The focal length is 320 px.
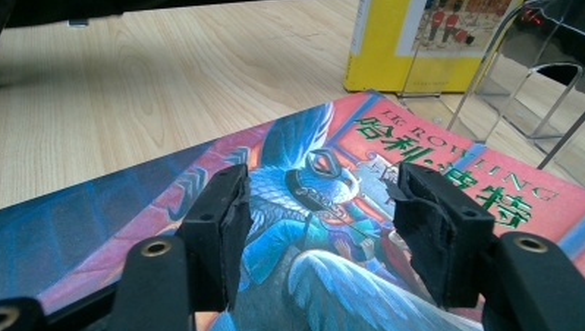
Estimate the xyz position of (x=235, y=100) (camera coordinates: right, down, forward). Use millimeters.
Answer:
(-56, -64, 312)

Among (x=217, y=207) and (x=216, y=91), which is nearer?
(x=217, y=207)

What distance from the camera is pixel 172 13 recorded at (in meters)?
0.463

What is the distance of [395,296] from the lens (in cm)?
12.3

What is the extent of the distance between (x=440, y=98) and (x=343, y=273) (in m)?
0.280

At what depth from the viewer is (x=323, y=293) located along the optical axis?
0.410 feet

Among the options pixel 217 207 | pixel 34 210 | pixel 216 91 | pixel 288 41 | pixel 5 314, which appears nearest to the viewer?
pixel 5 314

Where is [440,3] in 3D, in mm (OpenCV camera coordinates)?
(134, -147, 284)

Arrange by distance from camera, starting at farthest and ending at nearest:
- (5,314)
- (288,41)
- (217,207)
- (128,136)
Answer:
(288,41) → (128,136) → (217,207) → (5,314)

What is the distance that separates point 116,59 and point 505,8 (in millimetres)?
401

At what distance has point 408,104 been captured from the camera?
1.082 ft

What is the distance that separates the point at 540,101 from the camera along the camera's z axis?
360 mm

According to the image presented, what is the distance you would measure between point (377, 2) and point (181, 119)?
0.203m

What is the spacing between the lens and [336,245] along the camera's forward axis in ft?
0.465

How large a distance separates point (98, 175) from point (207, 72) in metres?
0.168

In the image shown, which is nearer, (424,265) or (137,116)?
(424,265)

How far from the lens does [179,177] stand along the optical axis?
0.557 feet

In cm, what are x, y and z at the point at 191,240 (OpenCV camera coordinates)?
(-2.2, 1.7, 7.0)

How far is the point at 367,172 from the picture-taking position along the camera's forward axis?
0.177 m

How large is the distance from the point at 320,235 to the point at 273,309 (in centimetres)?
3.9

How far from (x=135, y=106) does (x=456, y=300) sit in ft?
0.981

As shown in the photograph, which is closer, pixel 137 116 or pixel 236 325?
pixel 236 325

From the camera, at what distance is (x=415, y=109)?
32.5cm
